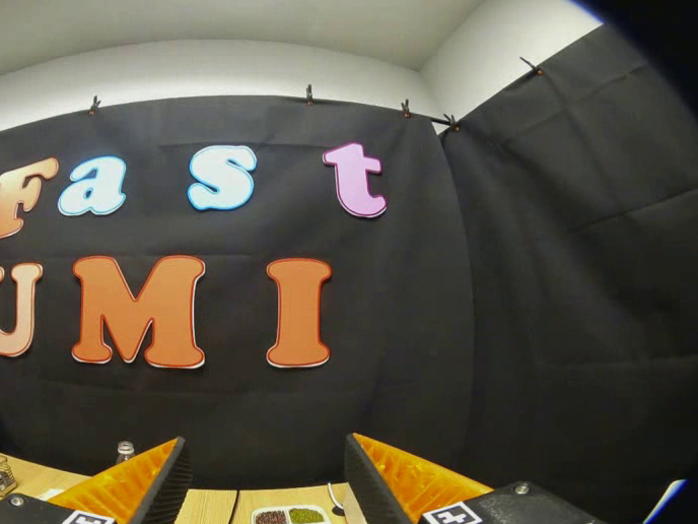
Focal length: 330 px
Q: What is the true 3D distance from the spot at pixel column 355, row 399 to the spot at pixel column 476, row 416 in cm?
A: 42.6 centimeters
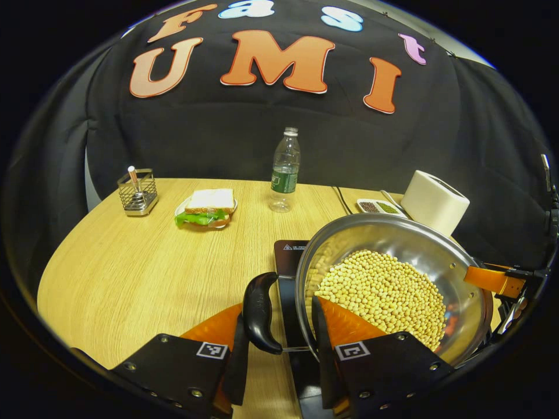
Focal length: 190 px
Q: What is the true 3D distance from the wooden table located at column 141, row 273 to the steel pot located at column 373, row 232 in cm?
A: 39.0 centimeters
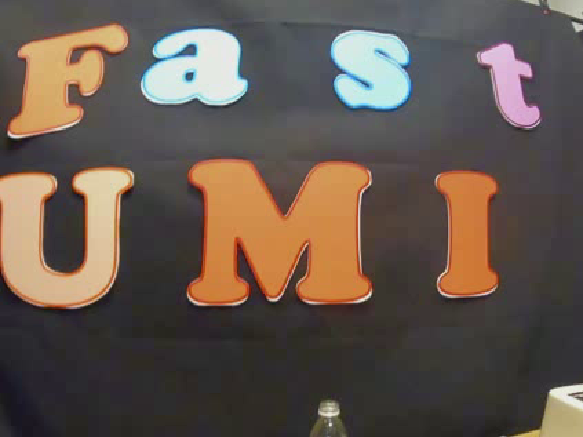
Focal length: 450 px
Q: What is the true 3D distance from the spot at pixel column 354, row 377 to the spot at pixel column 308, row 106 in cm?
A: 62.0 centimeters
